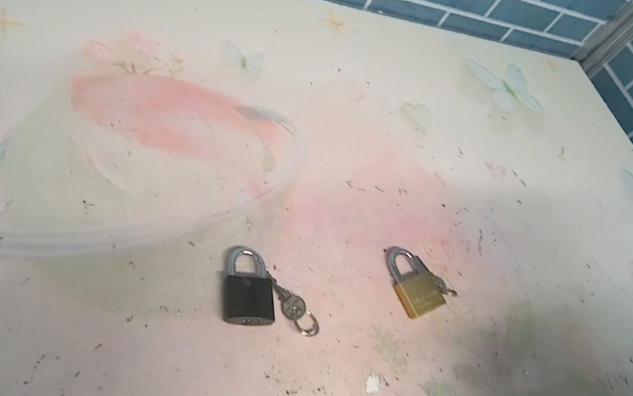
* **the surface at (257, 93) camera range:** 428 mm.
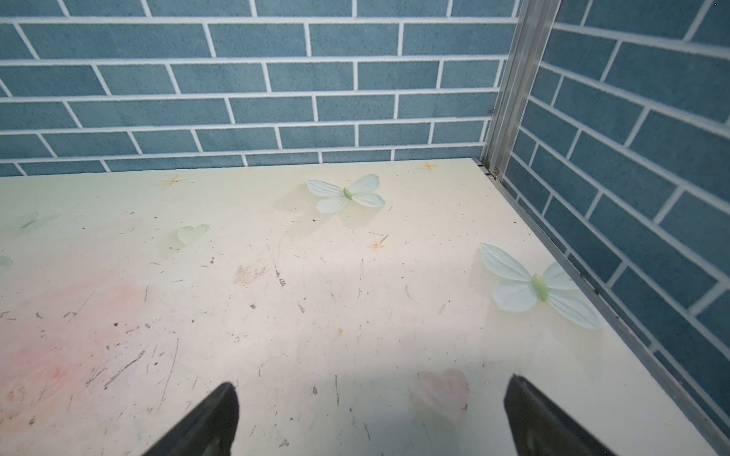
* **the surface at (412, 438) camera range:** 165 mm.
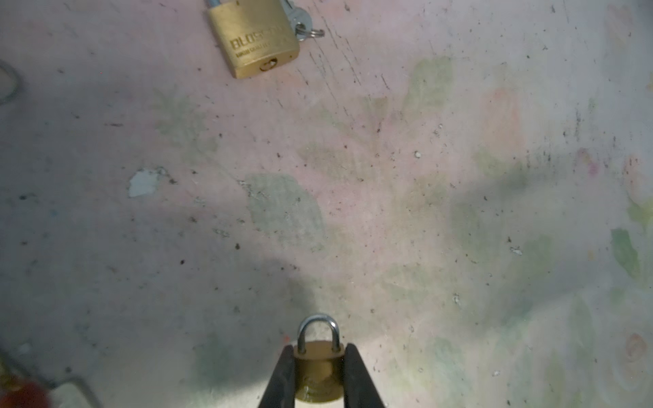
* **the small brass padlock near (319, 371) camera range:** 78 mm.
